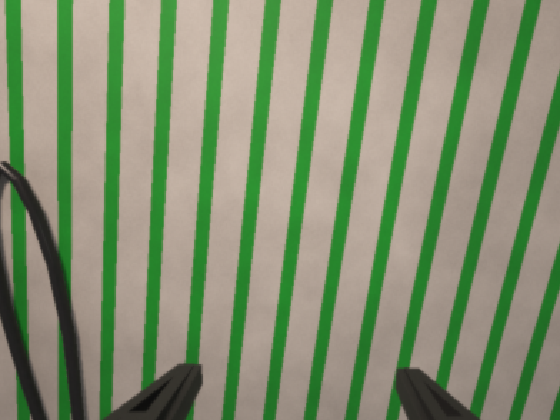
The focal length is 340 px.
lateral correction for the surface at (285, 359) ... Left.
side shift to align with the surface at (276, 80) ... Left: 11 mm.
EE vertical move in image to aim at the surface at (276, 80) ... Up.
